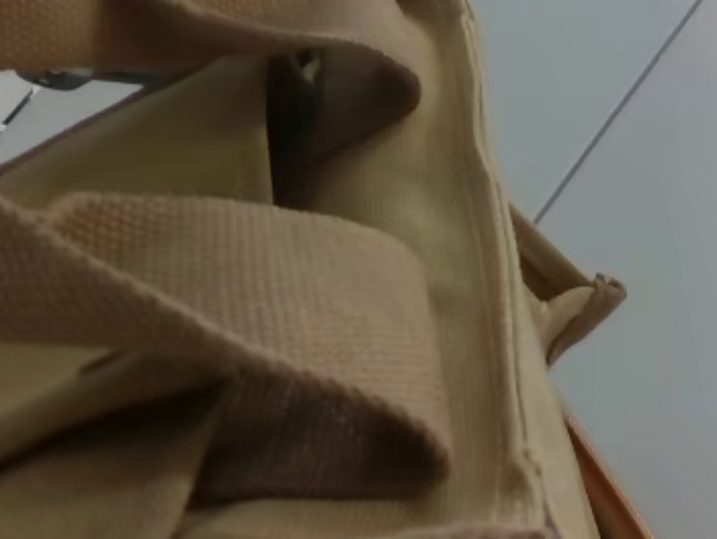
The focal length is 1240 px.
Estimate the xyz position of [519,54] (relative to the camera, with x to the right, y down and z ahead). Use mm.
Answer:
(102, -137, 781)

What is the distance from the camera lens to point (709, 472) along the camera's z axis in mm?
624

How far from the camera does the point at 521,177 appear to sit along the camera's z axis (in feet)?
2.421

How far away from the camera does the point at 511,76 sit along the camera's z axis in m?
0.774

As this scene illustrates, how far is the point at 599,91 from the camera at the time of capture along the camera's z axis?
74.7 centimetres

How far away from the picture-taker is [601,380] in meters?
0.665

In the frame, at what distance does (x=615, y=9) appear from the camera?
0.770 m

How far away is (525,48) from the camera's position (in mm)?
781

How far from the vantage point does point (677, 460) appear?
2.072 feet

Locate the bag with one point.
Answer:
[152,537]

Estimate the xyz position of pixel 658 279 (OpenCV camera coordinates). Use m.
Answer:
(0.166, 0.006, 0.678)
